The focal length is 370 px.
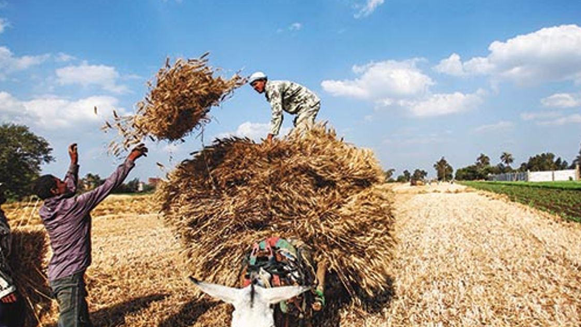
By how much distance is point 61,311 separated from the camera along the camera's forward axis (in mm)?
3800

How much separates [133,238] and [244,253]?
29.8 feet

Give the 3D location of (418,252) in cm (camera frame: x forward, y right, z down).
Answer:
(969, 330, 230)

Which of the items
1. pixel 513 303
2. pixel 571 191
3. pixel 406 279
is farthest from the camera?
pixel 571 191

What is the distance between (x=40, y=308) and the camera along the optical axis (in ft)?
16.7

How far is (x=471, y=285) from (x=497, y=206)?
17.3m

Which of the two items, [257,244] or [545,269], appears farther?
[545,269]

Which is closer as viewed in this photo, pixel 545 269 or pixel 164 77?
pixel 164 77

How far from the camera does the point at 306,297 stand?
4134 mm

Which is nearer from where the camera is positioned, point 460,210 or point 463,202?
point 460,210

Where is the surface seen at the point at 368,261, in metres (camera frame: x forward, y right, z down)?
(5.07, 1.06, 1.33)

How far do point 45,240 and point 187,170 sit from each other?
2.33 meters

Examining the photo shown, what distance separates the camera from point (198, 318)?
220 inches

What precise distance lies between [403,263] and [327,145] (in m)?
4.63

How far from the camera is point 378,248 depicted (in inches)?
202

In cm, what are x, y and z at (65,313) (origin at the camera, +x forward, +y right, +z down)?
(376, -236, 157)

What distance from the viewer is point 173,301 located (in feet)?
20.6

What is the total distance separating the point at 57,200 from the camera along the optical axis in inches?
152

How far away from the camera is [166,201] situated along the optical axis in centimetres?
541

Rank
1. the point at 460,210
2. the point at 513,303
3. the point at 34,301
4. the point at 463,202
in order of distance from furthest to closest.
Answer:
the point at 463,202 > the point at 460,210 > the point at 513,303 > the point at 34,301

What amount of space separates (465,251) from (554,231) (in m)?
5.06

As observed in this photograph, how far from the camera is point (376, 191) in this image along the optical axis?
5302 millimetres

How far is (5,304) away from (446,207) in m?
21.3
